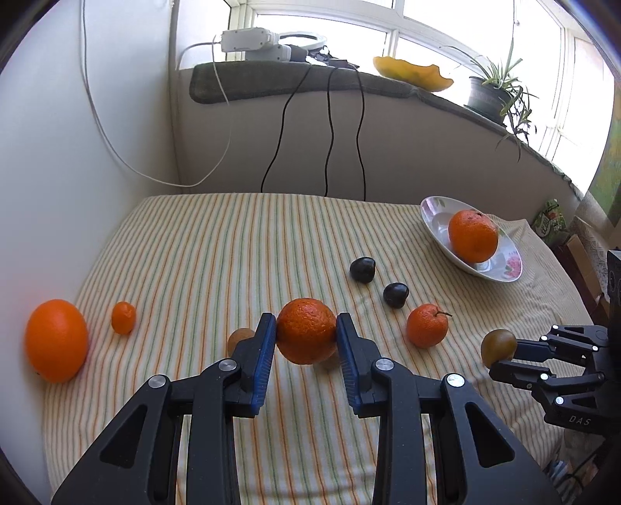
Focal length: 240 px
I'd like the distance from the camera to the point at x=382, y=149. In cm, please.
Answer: 43.6 centimeters
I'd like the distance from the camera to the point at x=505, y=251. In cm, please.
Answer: 26.5 centimeters
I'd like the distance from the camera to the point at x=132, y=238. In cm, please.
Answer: 23.2 centimeters
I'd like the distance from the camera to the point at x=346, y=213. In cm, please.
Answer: 30.9 centimeters
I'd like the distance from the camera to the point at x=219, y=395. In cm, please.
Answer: 6.1 centimeters
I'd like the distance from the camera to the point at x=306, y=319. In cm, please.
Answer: 11.6 centimeters
